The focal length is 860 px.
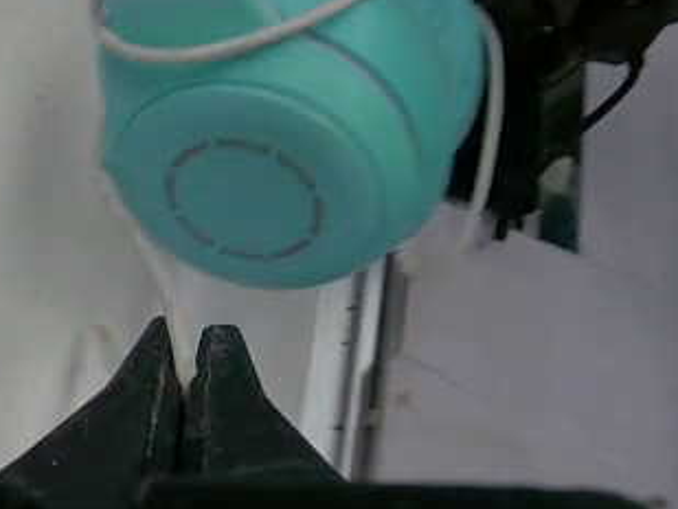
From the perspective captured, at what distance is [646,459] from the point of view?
0.525 meters

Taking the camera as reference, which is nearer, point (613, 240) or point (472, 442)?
point (472, 442)

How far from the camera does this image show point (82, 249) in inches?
14.64

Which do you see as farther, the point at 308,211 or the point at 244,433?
the point at 308,211

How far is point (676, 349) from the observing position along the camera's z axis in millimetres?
562

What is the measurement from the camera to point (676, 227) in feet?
1.940

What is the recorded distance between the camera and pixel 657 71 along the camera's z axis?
2.038 ft

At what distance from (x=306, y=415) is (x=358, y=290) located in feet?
0.235

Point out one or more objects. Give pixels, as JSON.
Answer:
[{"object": "thin white cable", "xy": [165, 292]}]

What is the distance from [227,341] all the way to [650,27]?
35.6 cm

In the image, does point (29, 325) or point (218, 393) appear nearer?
point (218, 393)

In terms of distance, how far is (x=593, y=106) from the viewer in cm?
57.6

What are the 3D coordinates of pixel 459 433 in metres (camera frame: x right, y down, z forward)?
(0.061, 0.092, 0.457)

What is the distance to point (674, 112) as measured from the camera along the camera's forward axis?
2.034 ft

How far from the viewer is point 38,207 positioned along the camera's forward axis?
1.198ft

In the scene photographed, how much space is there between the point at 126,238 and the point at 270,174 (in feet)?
0.725

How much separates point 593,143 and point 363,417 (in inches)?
9.85

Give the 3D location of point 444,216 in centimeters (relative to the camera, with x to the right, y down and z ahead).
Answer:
(5.7, -2.1, 48.5)
